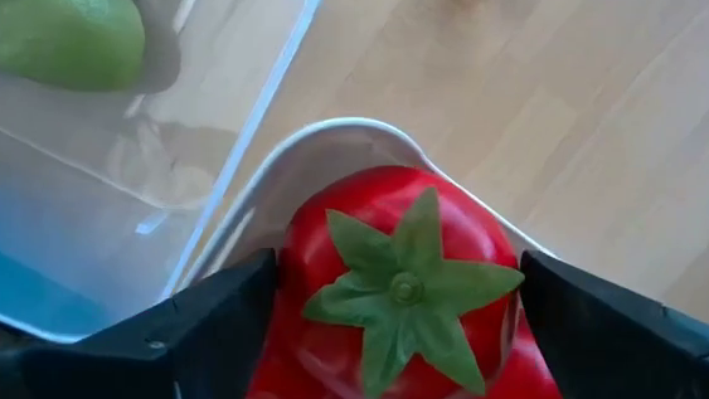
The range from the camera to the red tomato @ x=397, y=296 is 0.084 m.
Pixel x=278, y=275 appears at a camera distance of 0.102 m.
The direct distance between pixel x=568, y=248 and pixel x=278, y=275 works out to 0.155 m.
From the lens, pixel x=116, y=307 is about 0.185 m away.
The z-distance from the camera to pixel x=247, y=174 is 0.174 m.
